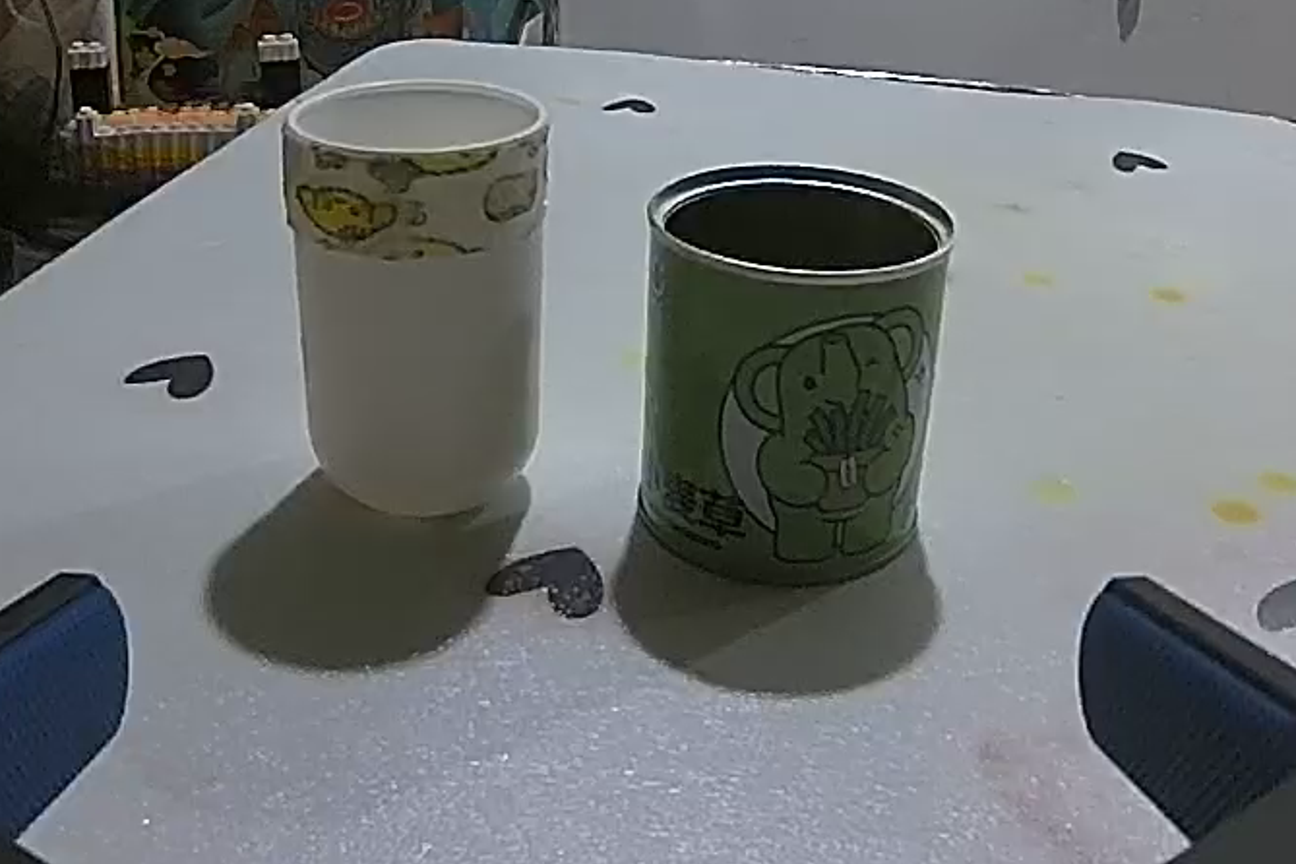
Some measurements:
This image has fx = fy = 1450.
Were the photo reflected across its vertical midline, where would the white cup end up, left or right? Right.
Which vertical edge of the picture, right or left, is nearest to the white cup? Left.
